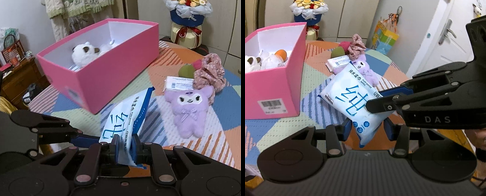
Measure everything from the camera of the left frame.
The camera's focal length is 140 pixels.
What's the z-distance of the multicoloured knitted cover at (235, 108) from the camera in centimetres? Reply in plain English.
It's 25.1 centimeters away.
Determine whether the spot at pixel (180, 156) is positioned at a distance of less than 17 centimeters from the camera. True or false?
true
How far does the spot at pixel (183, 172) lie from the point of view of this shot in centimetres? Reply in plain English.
6.3 centimeters, roughly.
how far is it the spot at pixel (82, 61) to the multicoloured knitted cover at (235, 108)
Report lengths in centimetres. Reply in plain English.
Approximately 42.2 centimeters.
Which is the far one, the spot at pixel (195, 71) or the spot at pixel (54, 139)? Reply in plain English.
The spot at pixel (195, 71), I'd say.
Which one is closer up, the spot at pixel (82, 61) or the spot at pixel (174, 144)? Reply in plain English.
The closer one is the spot at pixel (174, 144).
